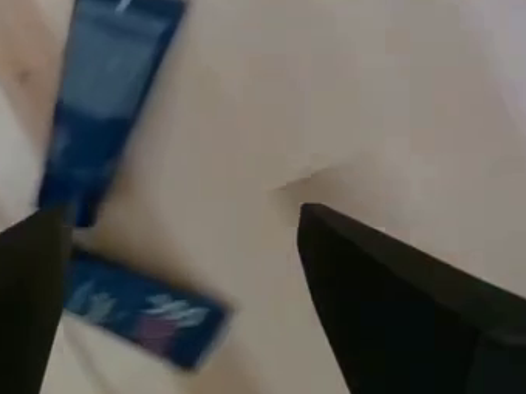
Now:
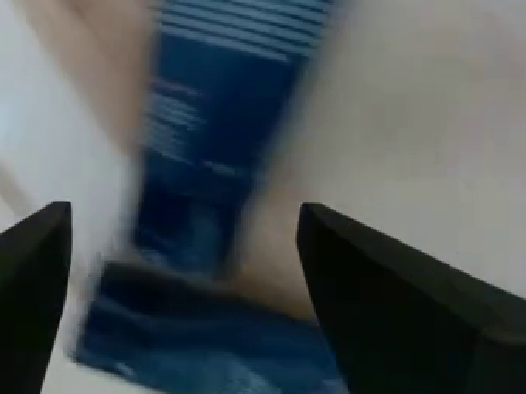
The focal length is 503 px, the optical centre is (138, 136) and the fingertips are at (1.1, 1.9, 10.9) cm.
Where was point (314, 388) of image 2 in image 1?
[141, 307]
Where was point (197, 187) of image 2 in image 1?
[74, 182]
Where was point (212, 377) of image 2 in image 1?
[78, 296]
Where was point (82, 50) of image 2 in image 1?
[23, 102]
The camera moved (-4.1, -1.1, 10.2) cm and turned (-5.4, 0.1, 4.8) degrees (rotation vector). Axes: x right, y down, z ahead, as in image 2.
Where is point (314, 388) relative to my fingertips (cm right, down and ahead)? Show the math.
Same point in image 1: (141, 307)
Lens distortion: small
Corrected for the turn = (141, 307) rotated by (5.4, -0.1, -4.8) degrees = (152, 255)
Disparity in x = 152 - 314 = -162 px
Pixels from centre = 152 - 138 = 14 px
Depth = (focal length × move right - pixels from centre × move ahead) / disparity = (503 × (-4.1) - 14 × 10.2) / (-162) = (-2062.3 - 142.8) / (-162) = -2205.1 / (-162) = 13.6 cm
Right of the camera = (x - centre x) × depth / focal length = (314 - 138) × 13.6 / 503 = 4.8 cm
Down from the camera = (y - centre y) × depth / focal length = (388 - 136) × 13.6 / 503 = 6.8 cm
From the fingertips = (right, down, depth) - fingertips = (4.8, 6.8, 13.6) - (1.1, 1.9, 10.9) = (3.7, 4.9, 2.7) cm
Between the fingers? no
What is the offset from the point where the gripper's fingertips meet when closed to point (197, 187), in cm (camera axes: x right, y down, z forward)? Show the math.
Same point in image 1: (74, 182)
Lens distortion: small
Corrected for the turn = (74, 182) rotated by (5.4, -0.1, -4.8) degrees = (75, 140)
Disparity in x = 75 - 197 = -122 px
Pixels from centre = 75 - 138 = -63 px
Depth = (focal length × move right - pixels from centre × move ahead) / disparity = (503 × (-4.1) - (-63) × 10.2) / (-122) = (-2062.3 - (-642.6)) / (-122) = -1419.7 / (-122) = 11.6 cm
Right of the camera = (x - centre x) × depth / focal length = (197 - 138) × 11.6 / 503 = 1.4 cm
Down from the camera = (y - centre y) × depth / focal length = (187 - 136) × 11.6 / 503 = 1.2 cm
From the fingertips = (right, down, depth) - fingertips = (1.4, 1.2, 11.6) - (1.1, 1.9, 10.9) = (0.3, -0.7, 0.7) cm
Between the fingers? maybe
